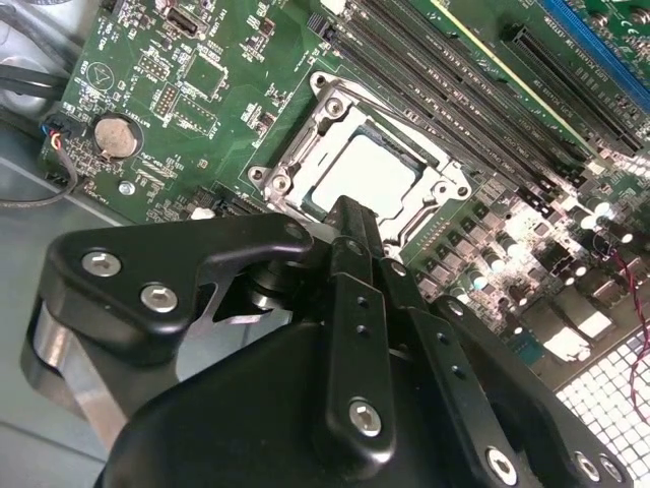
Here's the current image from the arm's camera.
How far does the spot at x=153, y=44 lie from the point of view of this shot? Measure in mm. 183 mm
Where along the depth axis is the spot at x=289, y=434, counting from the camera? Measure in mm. 63 mm
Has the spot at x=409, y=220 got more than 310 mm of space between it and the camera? No
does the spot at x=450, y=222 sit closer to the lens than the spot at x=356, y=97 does No
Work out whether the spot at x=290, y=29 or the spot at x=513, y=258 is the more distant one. The spot at x=513, y=258
